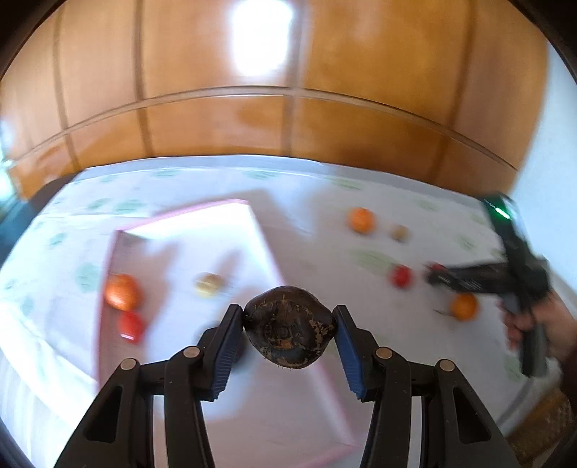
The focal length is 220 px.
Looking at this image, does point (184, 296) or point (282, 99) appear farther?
point (282, 99)

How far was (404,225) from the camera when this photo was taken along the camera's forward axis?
35.0 cm

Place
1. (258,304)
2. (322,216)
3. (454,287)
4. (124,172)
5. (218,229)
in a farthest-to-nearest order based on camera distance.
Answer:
(124,172) → (322,216) → (218,229) → (454,287) → (258,304)

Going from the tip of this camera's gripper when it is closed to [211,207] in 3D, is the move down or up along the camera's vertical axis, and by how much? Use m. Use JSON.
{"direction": "up", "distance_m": 0.093}

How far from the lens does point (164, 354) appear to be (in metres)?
0.169

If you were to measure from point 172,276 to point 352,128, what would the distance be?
461 millimetres

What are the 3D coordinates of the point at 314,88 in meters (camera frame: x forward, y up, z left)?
(0.371, 0.343, -0.059)

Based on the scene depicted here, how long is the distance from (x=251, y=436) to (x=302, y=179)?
40.6 cm

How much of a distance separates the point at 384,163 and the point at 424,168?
0.119 meters

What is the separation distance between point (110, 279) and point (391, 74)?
0.606 metres

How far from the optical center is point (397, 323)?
8.67 inches

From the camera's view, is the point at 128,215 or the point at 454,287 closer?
the point at 454,287

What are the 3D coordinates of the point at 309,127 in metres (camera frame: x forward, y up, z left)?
(0.440, 0.278, -0.052)

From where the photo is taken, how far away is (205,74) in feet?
1.128

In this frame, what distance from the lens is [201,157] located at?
18.06 inches

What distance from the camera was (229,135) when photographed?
458 mm

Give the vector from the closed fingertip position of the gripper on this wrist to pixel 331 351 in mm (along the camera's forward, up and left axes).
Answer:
(64, -62, -43)

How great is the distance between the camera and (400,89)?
339 mm

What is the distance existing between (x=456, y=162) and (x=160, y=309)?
28.02 inches

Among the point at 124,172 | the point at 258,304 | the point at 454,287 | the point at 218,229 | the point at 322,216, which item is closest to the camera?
the point at 258,304

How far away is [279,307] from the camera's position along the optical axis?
103 mm

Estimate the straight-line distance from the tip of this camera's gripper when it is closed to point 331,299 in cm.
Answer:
12.0

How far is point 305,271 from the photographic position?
0.856 ft

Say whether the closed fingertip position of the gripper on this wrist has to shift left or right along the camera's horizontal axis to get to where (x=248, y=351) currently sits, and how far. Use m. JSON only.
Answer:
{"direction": "left", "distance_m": 0.034}

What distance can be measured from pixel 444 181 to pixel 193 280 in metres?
0.648

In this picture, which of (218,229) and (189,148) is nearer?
(218,229)

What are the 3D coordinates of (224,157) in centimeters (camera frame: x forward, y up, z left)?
(46.3, 21.6, 14.2)
